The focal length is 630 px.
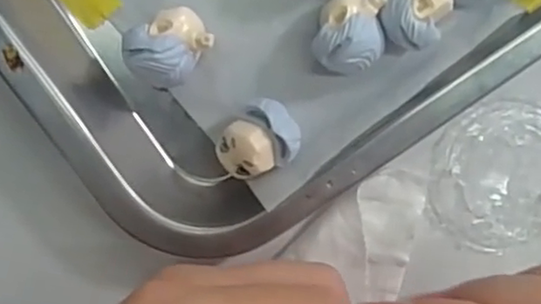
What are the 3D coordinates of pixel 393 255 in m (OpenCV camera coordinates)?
(0.047, 0.039, 0.239)

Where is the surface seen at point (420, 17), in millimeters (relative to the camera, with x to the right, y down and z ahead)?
(49, -44, 205)

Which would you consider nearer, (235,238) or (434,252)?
(235,238)

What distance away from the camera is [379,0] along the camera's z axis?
20.8 cm

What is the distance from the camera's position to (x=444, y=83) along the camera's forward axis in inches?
8.43

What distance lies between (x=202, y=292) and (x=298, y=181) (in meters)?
0.072

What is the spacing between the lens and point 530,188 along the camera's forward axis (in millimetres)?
240

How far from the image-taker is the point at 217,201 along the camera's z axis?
0.742ft

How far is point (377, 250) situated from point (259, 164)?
0.203 ft

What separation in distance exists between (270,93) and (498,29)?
83mm

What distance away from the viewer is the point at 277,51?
0.227 metres

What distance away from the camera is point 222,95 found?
0.227 meters

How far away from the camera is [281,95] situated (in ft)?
0.752

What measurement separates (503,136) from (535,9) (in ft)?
0.159

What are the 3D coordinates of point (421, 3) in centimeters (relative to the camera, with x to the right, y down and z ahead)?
(5.0, -4.8, 20.5)

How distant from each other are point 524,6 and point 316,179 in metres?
0.094

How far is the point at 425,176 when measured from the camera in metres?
0.237

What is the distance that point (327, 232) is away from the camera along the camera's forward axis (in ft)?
0.756

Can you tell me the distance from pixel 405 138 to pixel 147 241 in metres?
0.094
